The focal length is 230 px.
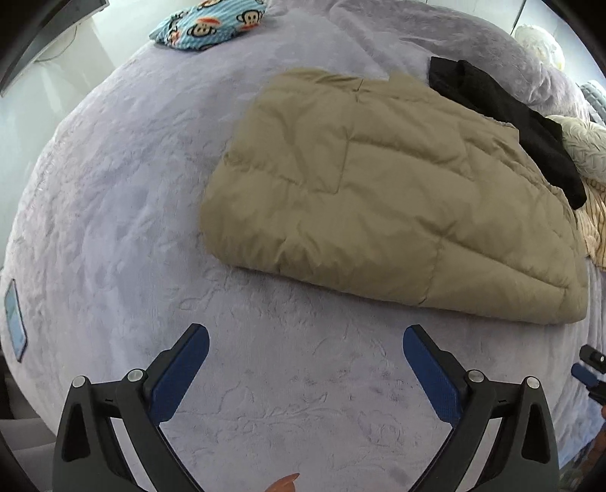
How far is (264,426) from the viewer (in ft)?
0.54

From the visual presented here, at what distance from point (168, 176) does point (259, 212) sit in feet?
0.51

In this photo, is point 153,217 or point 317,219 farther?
point 153,217

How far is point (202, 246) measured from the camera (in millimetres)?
220

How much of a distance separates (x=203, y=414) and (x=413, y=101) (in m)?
0.41

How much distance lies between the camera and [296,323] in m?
0.19

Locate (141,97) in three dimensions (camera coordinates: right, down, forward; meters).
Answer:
(-0.335, -0.330, 0.301)

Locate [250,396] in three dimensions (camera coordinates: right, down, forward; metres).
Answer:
(-0.047, 0.116, 0.172)

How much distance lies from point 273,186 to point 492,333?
28.0 cm

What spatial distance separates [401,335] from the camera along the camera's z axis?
193 millimetres

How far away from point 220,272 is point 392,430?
0.22 m

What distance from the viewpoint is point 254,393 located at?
17.3 cm

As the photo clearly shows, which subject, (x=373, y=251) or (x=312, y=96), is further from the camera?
(x=312, y=96)

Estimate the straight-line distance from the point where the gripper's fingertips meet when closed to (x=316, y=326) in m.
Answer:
0.06

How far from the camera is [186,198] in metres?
0.23

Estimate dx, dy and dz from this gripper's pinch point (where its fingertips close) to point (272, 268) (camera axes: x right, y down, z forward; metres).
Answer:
(-0.028, -0.027, 0.061)

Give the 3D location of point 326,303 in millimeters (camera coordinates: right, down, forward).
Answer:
(18, 38, 199)

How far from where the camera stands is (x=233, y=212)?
0.635 ft

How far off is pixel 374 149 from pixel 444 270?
124mm

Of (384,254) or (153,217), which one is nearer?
(384,254)

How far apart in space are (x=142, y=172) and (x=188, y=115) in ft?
0.38

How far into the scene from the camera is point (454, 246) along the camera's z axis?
0.528 feet

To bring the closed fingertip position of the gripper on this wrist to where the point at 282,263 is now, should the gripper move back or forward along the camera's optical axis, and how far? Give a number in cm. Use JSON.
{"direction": "forward", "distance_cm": 5.6}

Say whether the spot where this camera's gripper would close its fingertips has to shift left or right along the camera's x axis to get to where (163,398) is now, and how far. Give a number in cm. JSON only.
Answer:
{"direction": "left", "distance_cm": 4.8}

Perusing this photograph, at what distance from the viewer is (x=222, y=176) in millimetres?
204
